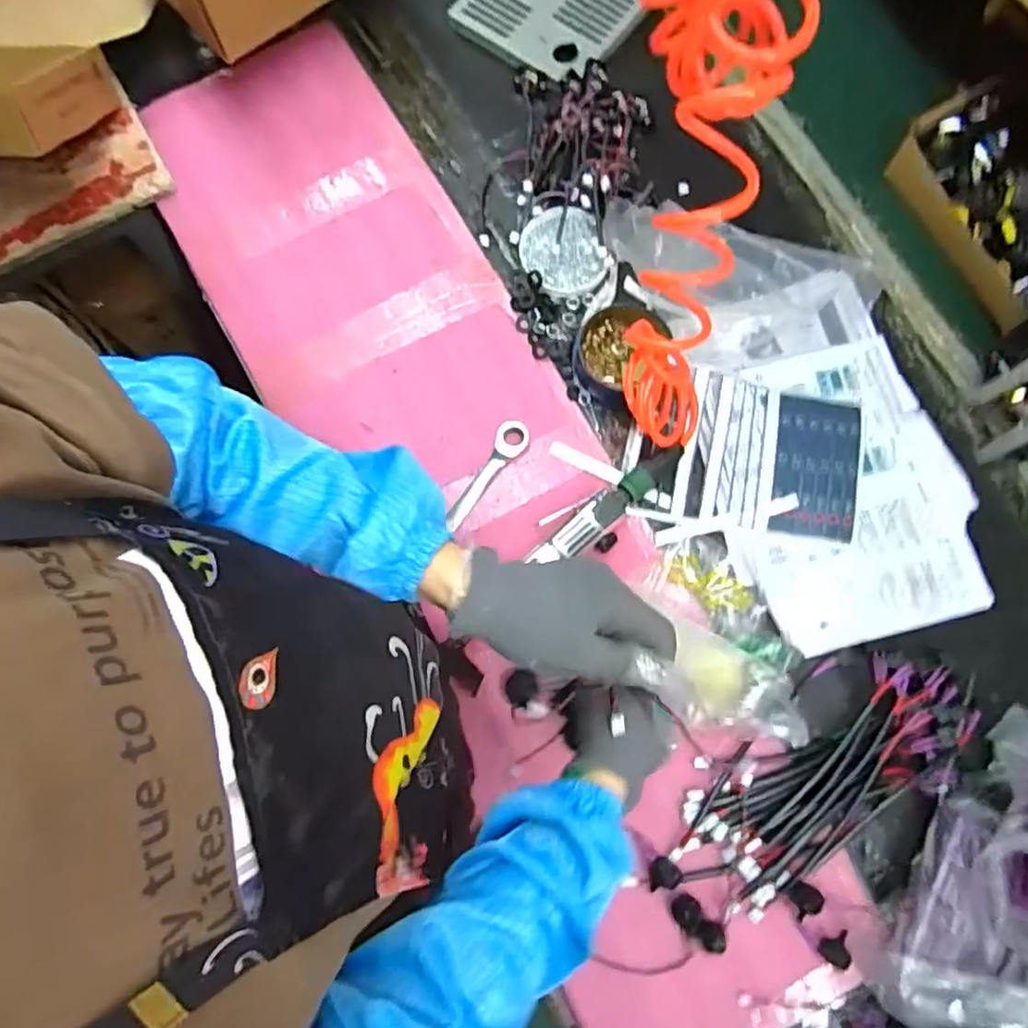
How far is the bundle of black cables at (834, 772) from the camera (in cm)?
57.0
